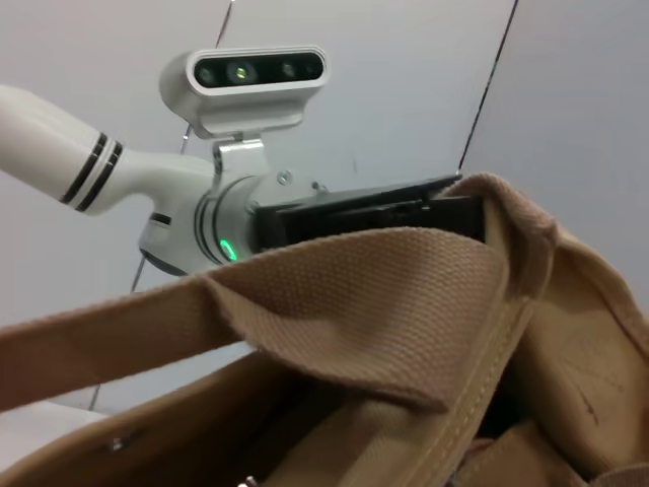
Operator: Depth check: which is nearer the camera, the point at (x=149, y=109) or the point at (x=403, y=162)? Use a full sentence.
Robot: Between the point at (x=149, y=109) and the point at (x=403, y=162), the lens is nearest to the point at (x=149, y=109).
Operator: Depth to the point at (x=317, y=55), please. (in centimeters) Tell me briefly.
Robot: The camera depth at the point at (x=317, y=55) is 33.0 cm.
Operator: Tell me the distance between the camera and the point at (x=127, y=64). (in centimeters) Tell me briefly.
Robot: The point at (x=127, y=64) sits 78.1 cm from the camera.
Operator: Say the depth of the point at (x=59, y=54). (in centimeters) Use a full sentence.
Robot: In this image, the depth of the point at (x=59, y=54) is roughly 75.2 cm.
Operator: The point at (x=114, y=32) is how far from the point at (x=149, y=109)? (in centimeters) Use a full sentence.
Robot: The distance from the point at (x=149, y=109) to the point at (x=114, y=32) is 9.9 cm.
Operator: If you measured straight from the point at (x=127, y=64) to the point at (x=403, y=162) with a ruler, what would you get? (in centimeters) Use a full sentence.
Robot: The segment joining the point at (x=127, y=64) and the point at (x=403, y=162) has a length of 40.5 cm.
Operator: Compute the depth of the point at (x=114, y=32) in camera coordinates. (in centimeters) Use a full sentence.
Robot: The estimated depth of the point at (x=114, y=32) from the camera is 77.3 cm.
